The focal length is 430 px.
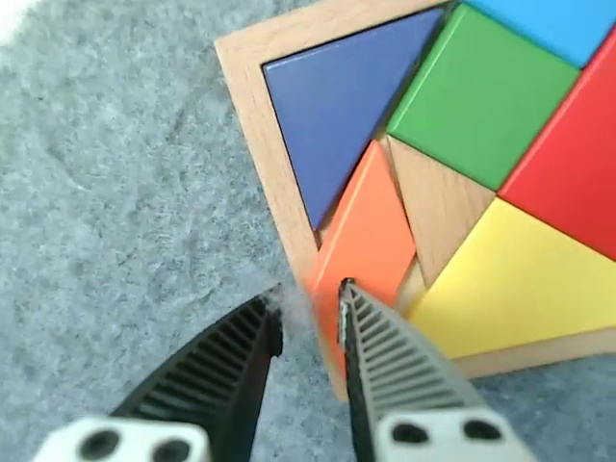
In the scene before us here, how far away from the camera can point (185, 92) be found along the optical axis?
0.413 feet

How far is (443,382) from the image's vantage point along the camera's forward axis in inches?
3.41

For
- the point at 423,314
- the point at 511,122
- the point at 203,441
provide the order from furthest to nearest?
the point at 423,314 > the point at 511,122 > the point at 203,441

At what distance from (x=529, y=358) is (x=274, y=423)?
0.091m

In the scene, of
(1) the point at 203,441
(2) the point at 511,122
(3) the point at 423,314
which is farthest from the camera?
(3) the point at 423,314

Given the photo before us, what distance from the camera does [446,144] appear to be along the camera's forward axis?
0.116 m

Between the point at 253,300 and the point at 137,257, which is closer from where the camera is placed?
the point at 253,300

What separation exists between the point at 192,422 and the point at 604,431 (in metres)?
0.150

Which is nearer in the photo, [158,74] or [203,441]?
[203,441]

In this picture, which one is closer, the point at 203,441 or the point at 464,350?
the point at 203,441

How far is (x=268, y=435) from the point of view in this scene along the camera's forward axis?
0.164m

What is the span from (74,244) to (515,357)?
14.6 centimetres

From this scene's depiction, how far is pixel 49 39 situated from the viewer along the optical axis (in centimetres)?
12.4

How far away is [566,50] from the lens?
0.348 feet

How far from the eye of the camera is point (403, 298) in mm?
135

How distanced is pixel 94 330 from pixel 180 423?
88 millimetres

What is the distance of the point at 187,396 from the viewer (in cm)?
8.7

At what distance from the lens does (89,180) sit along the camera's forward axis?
0.136 meters

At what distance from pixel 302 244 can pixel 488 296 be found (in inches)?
2.26

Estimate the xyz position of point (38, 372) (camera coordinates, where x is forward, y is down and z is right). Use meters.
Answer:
(0.161, 0.051, -0.099)

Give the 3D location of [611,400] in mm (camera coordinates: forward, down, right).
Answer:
(148, 58, 104)

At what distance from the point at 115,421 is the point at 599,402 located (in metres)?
0.154

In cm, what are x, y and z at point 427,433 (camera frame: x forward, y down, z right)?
(7.4, 3.4, 2.0)
